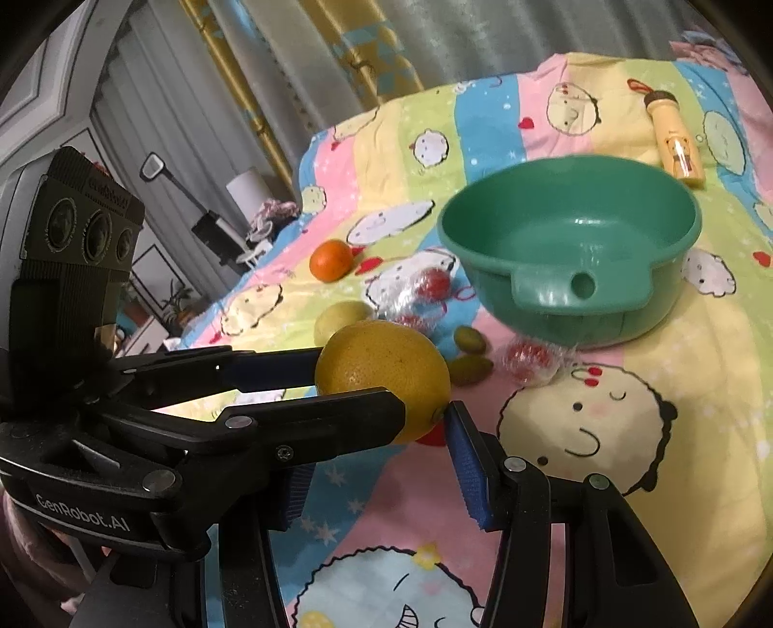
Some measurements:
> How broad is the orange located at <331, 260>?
6.4 centimeters
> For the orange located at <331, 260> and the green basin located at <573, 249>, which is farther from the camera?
the orange
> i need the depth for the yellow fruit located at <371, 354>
10.8 centimeters
